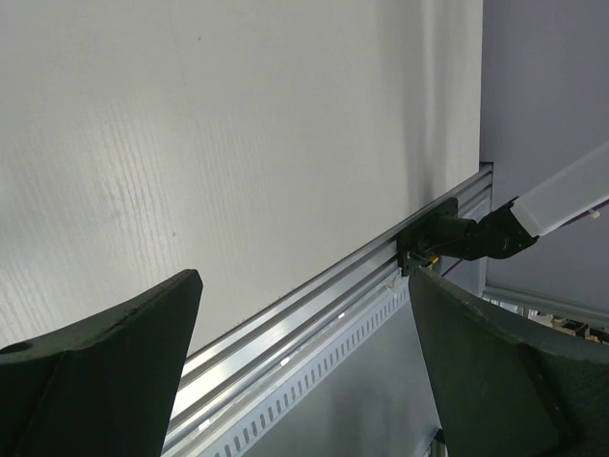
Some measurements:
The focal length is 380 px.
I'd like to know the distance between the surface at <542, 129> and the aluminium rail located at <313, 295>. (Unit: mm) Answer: 611mm
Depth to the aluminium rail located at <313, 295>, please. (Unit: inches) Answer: 16.2in
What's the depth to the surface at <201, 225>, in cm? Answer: 29.5cm
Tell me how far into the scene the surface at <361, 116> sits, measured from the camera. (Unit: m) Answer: 0.429m
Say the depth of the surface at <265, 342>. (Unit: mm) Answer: 366mm
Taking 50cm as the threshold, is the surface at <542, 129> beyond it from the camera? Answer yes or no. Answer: yes
